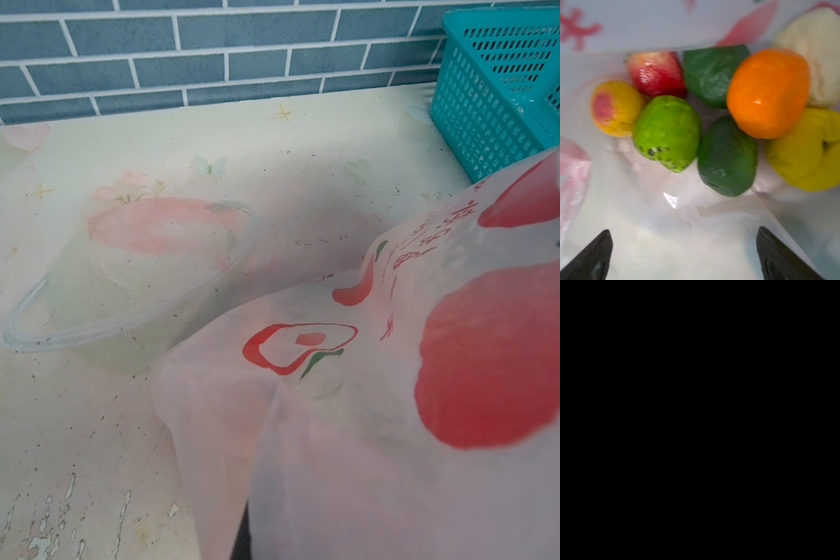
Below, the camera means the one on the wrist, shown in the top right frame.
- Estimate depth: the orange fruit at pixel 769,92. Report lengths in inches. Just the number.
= 3.9
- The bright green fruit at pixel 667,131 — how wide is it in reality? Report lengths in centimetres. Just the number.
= 6.6
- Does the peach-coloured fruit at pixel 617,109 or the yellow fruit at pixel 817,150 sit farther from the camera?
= peach-coloured fruit
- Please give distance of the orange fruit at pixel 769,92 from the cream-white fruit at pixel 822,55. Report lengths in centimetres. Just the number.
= 5.9
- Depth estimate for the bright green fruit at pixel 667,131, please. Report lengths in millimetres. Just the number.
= 142
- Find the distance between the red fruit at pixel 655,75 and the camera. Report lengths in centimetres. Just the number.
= 16.1
